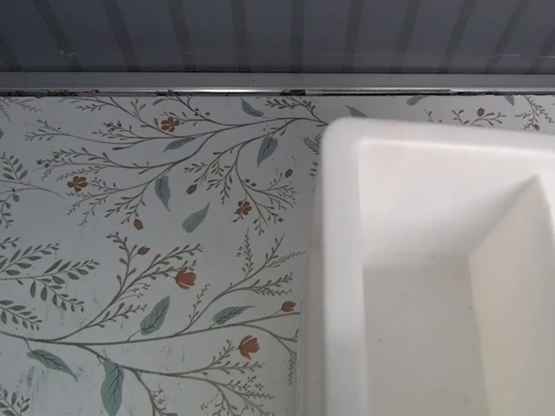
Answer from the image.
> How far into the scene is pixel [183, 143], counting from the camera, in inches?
17.1 in
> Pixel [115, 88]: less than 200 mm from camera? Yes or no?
no
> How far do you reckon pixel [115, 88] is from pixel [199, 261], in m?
0.195 m
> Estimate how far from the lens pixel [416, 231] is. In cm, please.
16.9 cm
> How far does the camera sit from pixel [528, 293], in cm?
14.5 cm
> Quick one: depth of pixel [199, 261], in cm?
38.4 cm
